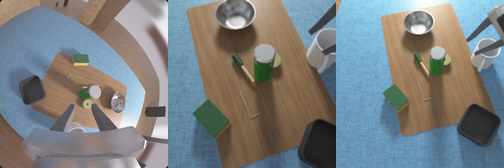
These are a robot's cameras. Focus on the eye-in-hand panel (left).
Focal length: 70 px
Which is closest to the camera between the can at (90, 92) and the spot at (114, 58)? can at (90, 92)
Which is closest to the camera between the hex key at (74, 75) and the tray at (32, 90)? tray
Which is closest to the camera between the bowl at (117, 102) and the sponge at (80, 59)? sponge
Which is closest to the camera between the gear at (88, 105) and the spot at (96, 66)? gear at (88, 105)
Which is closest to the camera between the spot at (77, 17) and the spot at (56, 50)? spot at (56, 50)
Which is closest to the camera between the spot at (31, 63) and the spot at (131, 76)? spot at (31, 63)
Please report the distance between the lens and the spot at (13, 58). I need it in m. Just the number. 0.276
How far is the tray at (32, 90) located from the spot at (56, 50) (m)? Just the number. 0.265
